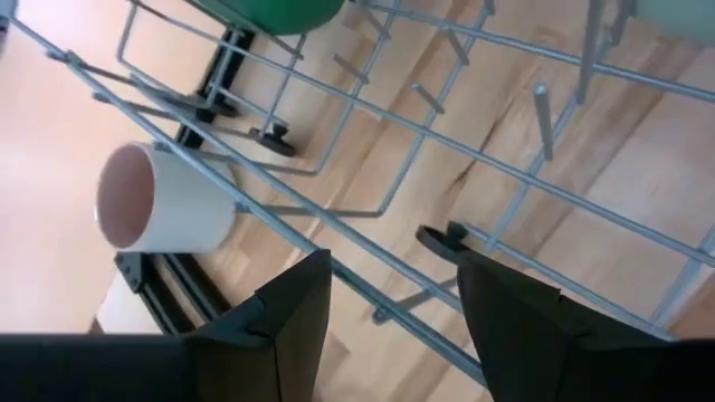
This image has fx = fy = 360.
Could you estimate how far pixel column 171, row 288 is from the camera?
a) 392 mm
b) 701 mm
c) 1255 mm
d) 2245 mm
a)
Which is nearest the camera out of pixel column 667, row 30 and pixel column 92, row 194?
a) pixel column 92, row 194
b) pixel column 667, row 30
b)
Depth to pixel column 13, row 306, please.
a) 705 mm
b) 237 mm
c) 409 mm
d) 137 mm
a)
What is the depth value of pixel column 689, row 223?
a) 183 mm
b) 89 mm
a)
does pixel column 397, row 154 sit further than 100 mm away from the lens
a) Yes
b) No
a)
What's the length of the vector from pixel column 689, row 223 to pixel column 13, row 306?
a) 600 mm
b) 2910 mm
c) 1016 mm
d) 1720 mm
c)
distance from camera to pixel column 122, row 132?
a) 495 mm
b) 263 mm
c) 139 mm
a)
